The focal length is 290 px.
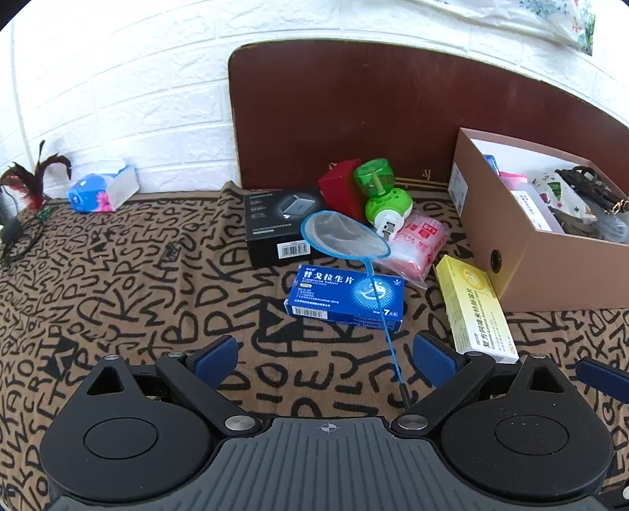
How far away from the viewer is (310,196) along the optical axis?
36.8 cm

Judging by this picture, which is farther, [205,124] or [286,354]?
[205,124]

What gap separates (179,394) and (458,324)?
0.235 m

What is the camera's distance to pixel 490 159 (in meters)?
0.371

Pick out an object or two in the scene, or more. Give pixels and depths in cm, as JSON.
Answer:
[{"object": "dark red board", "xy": [354, 118], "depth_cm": 41.4}, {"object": "tan cardboard box", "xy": [523, 252], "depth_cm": 23.0}, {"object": "black box", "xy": [274, 232], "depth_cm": 31.2}, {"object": "red box", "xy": [342, 189], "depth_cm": 33.6}, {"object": "blue medicine box", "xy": [346, 293], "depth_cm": 28.4}, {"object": "yellow medicine box", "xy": [475, 311], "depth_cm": 24.8}]

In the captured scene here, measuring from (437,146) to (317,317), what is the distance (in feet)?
1.127

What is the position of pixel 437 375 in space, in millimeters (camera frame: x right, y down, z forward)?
(45, 44, 109)

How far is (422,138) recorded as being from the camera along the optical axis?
1.384 ft

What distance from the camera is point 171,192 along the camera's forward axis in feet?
1.610

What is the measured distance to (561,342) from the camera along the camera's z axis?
249mm

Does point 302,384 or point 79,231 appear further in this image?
point 79,231

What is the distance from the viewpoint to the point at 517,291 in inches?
10.40

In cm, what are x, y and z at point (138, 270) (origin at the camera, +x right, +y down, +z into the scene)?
(-24.7, 0.3, 33.1)

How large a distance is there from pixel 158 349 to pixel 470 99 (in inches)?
21.05

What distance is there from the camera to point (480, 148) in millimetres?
403

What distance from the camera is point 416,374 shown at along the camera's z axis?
0.779 feet

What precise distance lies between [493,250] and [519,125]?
269mm

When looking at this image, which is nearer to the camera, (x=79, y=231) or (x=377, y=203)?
(x=377, y=203)
